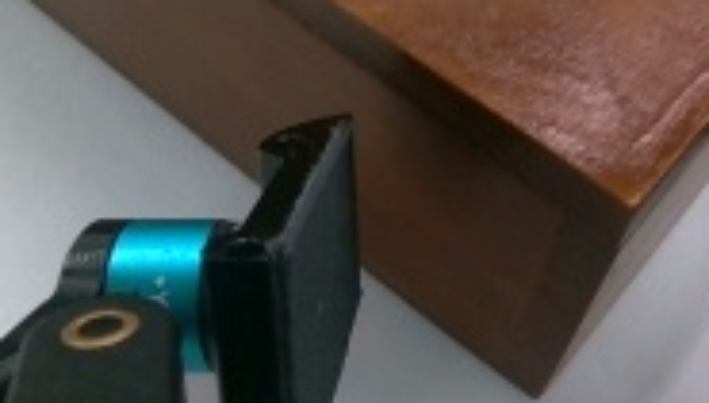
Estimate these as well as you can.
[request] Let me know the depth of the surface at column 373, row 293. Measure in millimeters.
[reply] I'd say 141 millimeters.
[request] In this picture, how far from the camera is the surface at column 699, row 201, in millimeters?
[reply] 148 millimeters.
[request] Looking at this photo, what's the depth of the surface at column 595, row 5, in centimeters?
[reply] Roughly 9.8 centimeters.
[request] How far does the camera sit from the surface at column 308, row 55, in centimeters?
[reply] The depth is 10.2 centimeters.
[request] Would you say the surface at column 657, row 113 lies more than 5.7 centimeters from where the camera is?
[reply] yes
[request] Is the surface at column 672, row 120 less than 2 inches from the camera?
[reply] no
